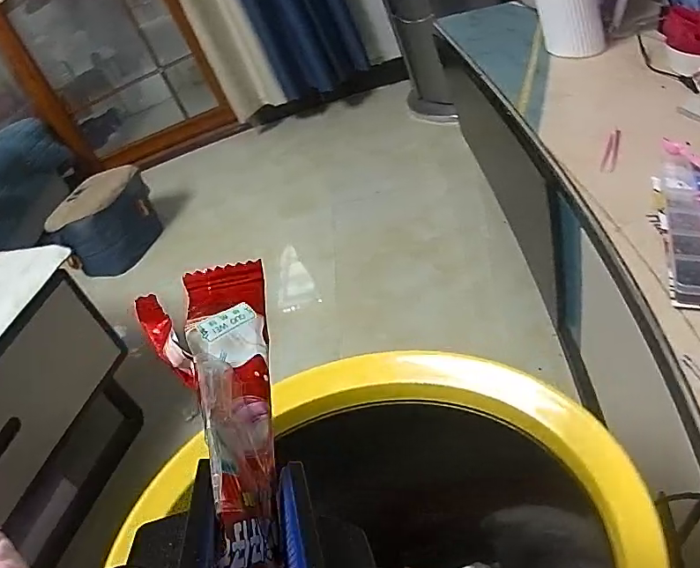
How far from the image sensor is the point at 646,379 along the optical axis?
412 mm

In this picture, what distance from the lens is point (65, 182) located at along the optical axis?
2.194 meters

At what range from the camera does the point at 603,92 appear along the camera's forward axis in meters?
0.629

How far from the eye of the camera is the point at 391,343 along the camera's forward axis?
1.037 metres

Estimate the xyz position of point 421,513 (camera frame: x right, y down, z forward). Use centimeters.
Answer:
(5.4, 15.5, 34.7)

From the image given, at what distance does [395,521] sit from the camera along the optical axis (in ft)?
1.164

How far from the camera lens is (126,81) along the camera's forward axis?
219.0 cm

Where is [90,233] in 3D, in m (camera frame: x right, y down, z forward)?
(-0.759, -0.164, 1.469)

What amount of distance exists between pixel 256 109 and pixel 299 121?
0.562 ft

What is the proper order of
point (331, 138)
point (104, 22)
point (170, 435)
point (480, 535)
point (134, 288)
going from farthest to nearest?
point (104, 22) > point (331, 138) > point (134, 288) > point (170, 435) > point (480, 535)

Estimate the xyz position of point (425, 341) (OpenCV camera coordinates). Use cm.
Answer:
(14.4, 10.5, 101.5)

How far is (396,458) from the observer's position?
0.318 metres

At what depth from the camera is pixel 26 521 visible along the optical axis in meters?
0.761

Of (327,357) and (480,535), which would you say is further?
(327,357)

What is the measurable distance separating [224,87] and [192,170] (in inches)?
13.91

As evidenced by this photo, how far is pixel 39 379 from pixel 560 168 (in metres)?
0.840

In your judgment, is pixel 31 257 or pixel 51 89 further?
pixel 51 89

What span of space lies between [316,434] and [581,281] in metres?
0.417

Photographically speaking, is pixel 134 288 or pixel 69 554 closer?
pixel 69 554

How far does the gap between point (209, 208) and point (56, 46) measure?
122.8cm

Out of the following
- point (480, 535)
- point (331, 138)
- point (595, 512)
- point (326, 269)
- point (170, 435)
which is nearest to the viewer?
point (595, 512)

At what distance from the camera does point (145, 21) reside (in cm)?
200.3

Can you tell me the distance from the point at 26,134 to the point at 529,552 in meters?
2.347
